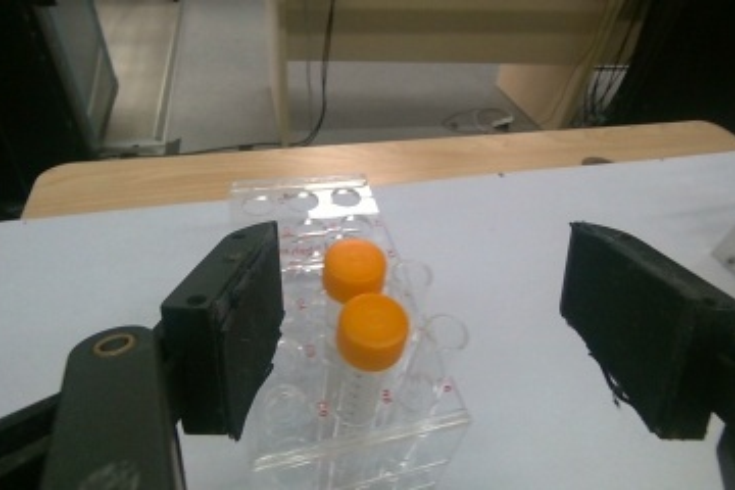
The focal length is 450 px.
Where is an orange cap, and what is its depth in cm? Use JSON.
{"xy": [372, 319], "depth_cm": 12.7}
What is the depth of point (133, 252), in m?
0.297
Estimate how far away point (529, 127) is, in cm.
196.8
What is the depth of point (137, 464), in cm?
4.4
